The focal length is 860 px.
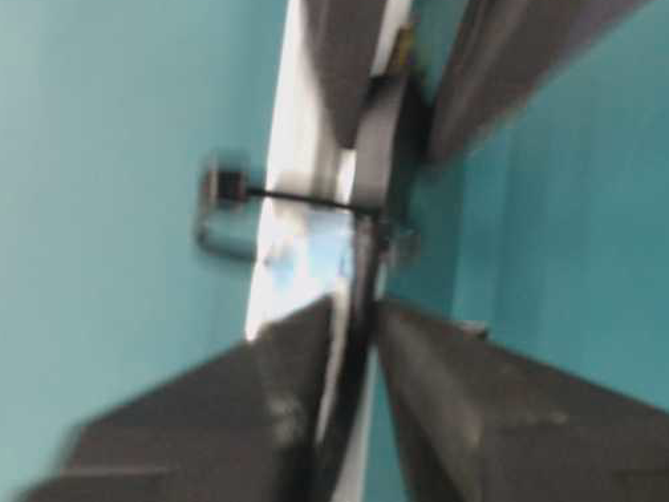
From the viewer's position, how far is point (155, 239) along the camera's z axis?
8.61 inches

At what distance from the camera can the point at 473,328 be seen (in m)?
0.214

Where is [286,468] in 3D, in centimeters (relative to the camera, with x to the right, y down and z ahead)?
(-0.5, 2.1, 8.3)

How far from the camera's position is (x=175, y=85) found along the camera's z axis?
0.229 m

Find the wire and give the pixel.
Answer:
(357,318)

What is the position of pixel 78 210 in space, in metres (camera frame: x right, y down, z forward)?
(-0.065, -0.010, 0.219)

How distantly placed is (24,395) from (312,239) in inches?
3.32

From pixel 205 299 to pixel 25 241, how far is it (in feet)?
0.155

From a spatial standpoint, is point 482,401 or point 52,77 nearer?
point 482,401

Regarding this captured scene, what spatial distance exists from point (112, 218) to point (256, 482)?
0.498 feet

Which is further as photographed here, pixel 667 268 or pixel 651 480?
pixel 667 268

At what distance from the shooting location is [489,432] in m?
0.089

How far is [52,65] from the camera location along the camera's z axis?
0.227 m

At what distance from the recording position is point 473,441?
93 millimetres

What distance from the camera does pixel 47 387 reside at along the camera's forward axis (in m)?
0.209

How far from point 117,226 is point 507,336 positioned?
0.103m

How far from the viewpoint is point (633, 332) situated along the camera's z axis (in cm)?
21.9

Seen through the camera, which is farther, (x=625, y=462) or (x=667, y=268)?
(x=667, y=268)
